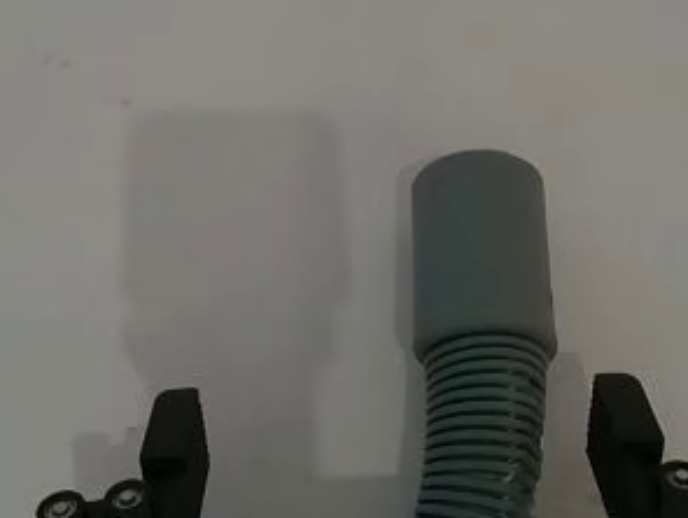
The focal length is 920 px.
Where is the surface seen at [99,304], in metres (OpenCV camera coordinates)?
(-0.057, 0.010, 0.217)

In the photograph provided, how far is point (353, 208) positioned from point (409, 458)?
6.1cm

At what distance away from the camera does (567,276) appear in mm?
221

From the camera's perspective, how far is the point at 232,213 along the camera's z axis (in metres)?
0.225

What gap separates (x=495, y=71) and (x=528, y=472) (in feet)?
0.377

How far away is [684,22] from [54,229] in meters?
0.174

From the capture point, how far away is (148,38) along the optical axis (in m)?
0.242

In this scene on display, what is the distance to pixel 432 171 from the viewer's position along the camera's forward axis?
0.649ft

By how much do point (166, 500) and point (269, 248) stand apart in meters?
0.083

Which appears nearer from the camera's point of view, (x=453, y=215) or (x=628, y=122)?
(x=453, y=215)

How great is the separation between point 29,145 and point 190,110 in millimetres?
42

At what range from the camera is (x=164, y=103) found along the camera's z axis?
235 millimetres

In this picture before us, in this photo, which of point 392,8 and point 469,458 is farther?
point 392,8

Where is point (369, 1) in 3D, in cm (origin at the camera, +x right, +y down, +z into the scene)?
(0.7, -7.0, 24.6)

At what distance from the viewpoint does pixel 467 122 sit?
23.3 cm

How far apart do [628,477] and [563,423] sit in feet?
0.178

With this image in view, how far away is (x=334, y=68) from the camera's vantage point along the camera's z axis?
239 mm

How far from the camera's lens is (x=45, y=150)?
0.232 metres

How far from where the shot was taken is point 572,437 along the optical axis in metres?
0.206

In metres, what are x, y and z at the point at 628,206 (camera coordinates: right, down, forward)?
(0.071, -0.013, 0.227)
